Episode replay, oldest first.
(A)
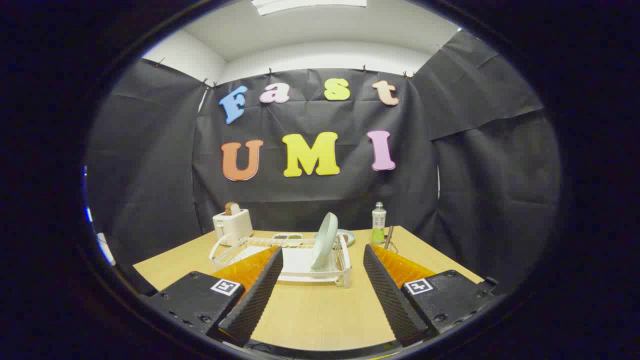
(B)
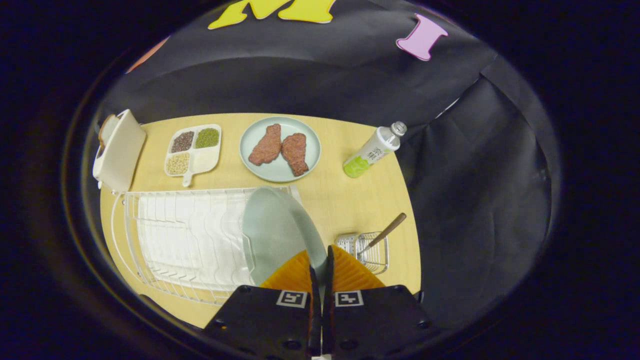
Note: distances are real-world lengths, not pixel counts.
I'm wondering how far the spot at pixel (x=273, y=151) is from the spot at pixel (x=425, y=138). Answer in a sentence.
The spot at pixel (x=425, y=138) and the spot at pixel (x=273, y=151) sit about 0.823 m from each other.
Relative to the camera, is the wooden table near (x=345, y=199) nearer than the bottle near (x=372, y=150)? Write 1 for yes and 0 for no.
0
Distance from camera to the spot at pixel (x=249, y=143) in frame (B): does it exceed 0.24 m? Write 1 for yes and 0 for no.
1
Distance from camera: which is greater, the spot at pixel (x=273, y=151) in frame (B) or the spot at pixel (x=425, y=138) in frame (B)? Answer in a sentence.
Seen from the camera, of the spot at pixel (x=273, y=151) in frame (B) and the spot at pixel (x=425, y=138) in frame (B) the further one is the spot at pixel (x=425, y=138) in frame (B).
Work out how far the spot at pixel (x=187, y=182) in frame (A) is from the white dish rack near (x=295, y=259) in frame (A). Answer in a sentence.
The 3D distance between the spot at pixel (x=187, y=182) in frame (A) and the white dish rack near (x=295, y=259) in frame (A) comes to 0.937 m.
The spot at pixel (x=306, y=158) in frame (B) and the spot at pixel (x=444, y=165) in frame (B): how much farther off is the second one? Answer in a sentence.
Depth-wise, the spot at pixel (x=444, y=165) in frame (B) exceeds the spot at pixel (x=306, y=158) in frame (B) by 0.261 m.
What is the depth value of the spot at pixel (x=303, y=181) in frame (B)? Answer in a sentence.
The camera depth at the spot at pixel (x=303, y=181) in frame (B) is 0.400 m.
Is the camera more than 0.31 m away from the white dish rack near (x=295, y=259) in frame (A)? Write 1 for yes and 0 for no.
1
